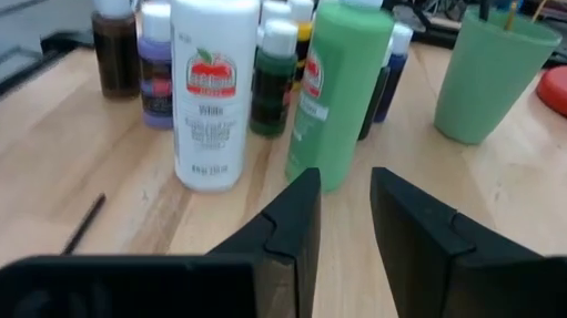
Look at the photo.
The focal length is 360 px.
A gripper heading camera-right to come level with the green cup halts here. Which error is this, stopped short or overshot? -> stopped short
Taking the green cup as zero, is the gripper's sideways error toward the camera's left or right? -> left
Assuming the green bottle at (353,24) and the green cup were identical in real size, which would cover more pixels, the green cup or the green bottle at (353,24)? -> the green bottle
If depth is the z coordinate along the optical axis, pointing away from the lens, is the depth of the green cup higher than that of the green bottle at (353,24)? -> yes
